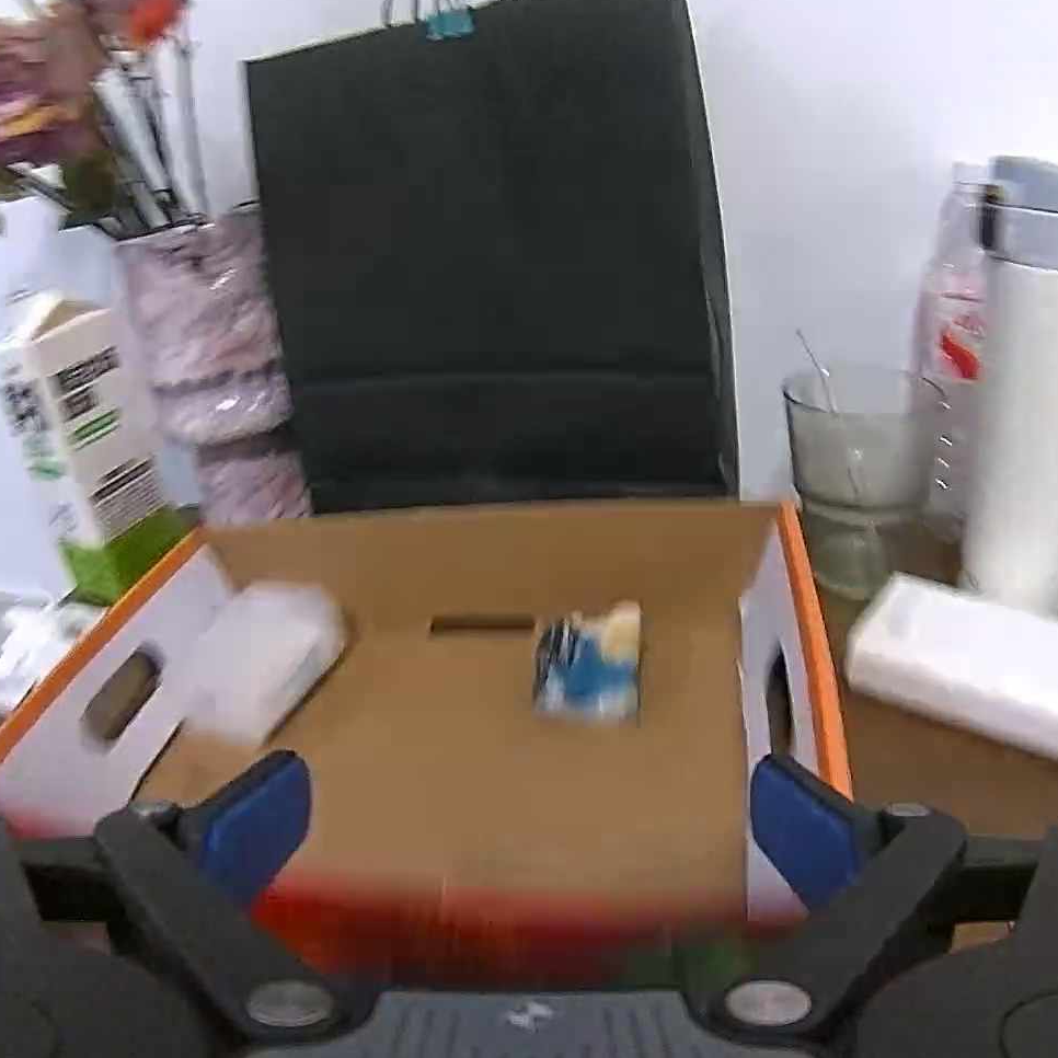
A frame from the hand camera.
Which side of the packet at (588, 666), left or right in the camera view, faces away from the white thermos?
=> Left.
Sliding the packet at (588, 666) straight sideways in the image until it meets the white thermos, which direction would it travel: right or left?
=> Right.
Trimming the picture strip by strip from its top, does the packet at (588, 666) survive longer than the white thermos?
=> Yes.
